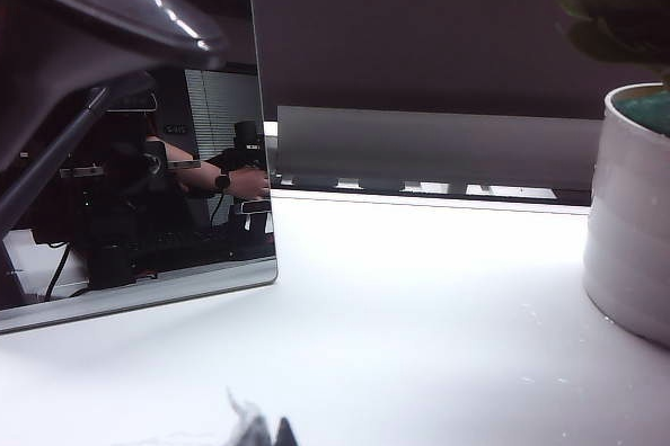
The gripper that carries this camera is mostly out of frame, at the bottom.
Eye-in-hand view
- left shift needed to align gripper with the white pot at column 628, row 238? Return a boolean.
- false
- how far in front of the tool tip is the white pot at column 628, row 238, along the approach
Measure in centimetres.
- I'd say 20.8 centimetres.
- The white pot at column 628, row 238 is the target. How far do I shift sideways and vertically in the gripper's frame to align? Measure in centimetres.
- Move the gripper 19.5 centimetres to the right and 7.4 centimetres down.
